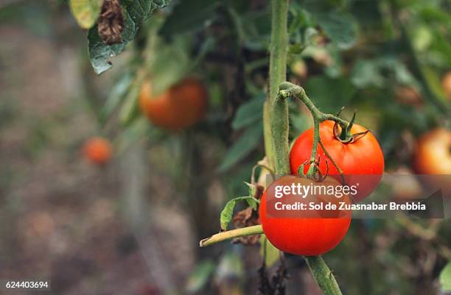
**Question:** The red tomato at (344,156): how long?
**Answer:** About 6.6 cm.

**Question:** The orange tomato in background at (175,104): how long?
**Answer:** About 8.3 cm.

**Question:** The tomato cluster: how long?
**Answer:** About 10.2 cm.

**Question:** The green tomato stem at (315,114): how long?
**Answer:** About 6.9 cm.

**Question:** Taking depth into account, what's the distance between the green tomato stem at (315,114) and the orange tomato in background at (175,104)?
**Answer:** About 44.3 cm.

